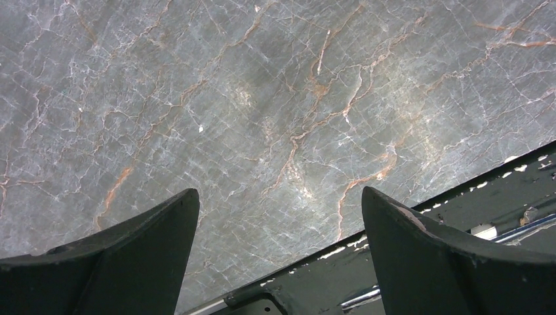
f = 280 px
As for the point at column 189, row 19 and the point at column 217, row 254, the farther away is the point at column 217, row 254.
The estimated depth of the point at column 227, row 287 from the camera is 0.303 meters.
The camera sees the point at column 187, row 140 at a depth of 0.248 meters.
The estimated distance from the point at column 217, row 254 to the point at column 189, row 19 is 0.218 meters.
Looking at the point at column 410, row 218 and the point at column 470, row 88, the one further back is the point at column 470, row 88.
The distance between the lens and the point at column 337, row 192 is 0.258 meters.
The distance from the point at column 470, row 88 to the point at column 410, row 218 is 0.177 meters.
